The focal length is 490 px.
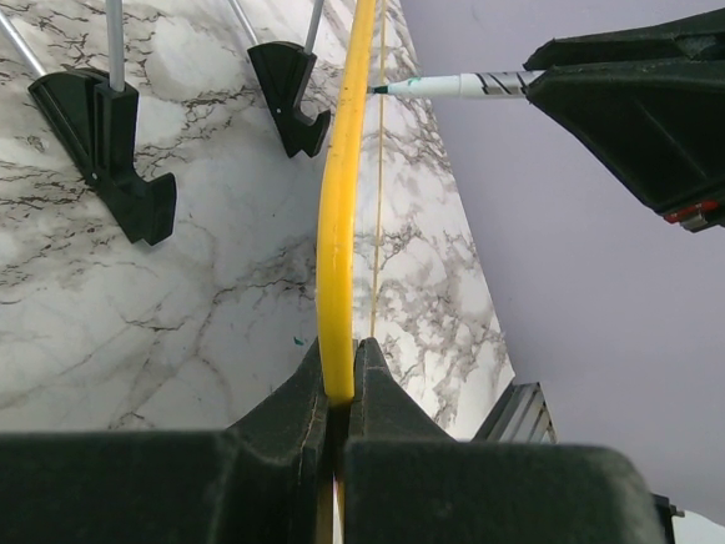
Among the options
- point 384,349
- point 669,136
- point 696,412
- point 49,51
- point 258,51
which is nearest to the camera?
point 669,136

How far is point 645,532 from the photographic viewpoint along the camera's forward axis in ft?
0.093

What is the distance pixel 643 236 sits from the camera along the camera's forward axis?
1.872 feet

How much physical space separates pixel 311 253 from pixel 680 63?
0.729ft

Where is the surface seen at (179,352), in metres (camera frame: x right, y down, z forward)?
(-0.084, 0.037, 0.223)

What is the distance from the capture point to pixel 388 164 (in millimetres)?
464

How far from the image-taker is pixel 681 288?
56.1 cm

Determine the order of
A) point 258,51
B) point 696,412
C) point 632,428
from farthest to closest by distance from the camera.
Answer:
1. point 632,428
2. point 696,412
3. point 258,51

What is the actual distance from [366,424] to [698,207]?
195 millimetres

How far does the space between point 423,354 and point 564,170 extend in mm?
325

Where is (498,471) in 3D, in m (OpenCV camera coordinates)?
(0.009, 0.013, 0.031)

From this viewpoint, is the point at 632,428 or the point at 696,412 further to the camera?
the point at 632,428

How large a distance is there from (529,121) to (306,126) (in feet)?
1.271

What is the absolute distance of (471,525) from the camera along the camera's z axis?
0.093 ft

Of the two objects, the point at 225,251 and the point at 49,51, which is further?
the point at 225,251

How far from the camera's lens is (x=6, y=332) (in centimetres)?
16.8

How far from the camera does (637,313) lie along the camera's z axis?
1.934 ft

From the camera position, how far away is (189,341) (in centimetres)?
22.9

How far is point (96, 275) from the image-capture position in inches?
7.91

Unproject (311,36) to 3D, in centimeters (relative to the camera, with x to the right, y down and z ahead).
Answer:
(-3.4, -15.4, 32.5)

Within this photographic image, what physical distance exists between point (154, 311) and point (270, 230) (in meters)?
0.099

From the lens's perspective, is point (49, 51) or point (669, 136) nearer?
point (669, 136)

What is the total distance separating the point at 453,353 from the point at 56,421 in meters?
0.366
